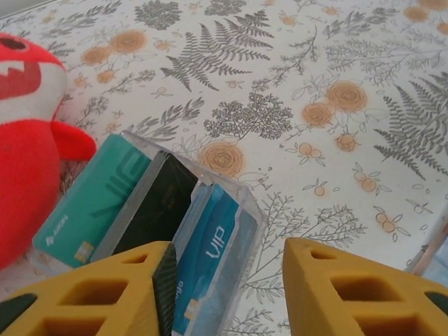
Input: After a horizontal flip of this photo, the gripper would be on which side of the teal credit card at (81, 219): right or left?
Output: left
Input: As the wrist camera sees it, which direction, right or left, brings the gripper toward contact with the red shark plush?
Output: left
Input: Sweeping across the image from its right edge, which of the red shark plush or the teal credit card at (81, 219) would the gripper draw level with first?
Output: the teal credit card
